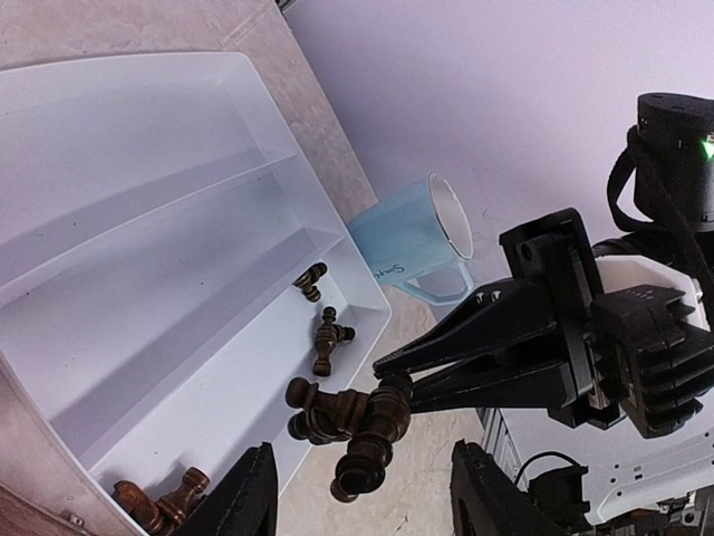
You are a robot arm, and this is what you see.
- From where this photo was taken, how far away is pixel (x=235, y=82)?
- about 30.4 centimetres
- From where this photo was taken, how far away is pixel (x=677, y=338)?
- about 7.1 centimetres
- From where this photo was taken, how far away is pixel (x=412, y=45)?
- about 47.3 centimetres
- From where this photo was taken, how far away is pixel (x=581, y=444)?
- about 57.5 centimetres
